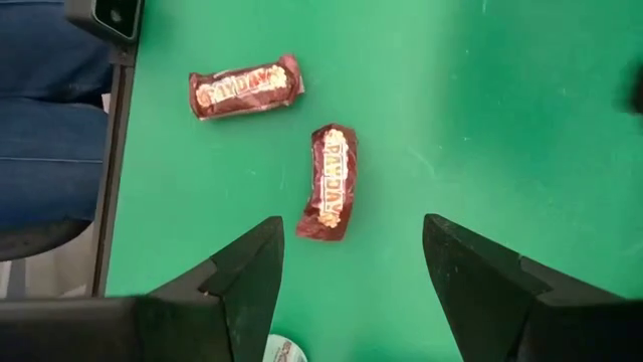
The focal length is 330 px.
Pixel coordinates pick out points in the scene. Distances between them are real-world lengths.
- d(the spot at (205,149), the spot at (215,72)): 6.7 cm
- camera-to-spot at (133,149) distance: 29.5 cm
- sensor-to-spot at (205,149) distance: 29.0 cm
